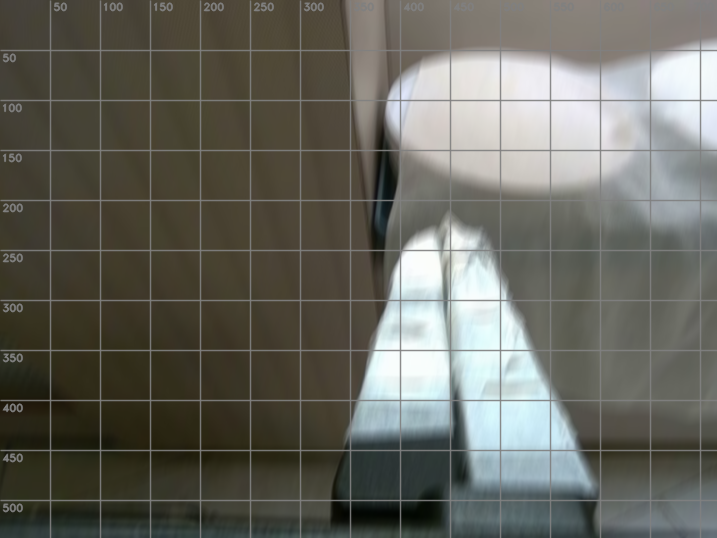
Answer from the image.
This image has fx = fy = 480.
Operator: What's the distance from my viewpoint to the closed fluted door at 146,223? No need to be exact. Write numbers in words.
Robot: Four hundred three millimetres.
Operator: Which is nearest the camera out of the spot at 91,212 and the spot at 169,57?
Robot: The spot at 169,57.
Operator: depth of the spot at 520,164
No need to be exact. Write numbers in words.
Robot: Three hundred eighty-eight millimetres.
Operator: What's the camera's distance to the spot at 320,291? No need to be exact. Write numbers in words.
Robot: Four hundred thirty-eight millimetres.
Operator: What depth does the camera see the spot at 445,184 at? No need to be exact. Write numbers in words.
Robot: Three hundred eighty-three millimetres.
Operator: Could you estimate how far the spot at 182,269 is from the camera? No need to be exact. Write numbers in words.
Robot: Four hundred thirty-eight millimetres.
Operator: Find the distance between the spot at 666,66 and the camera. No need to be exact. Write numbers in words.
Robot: Four hundred seventy-one millimetres.
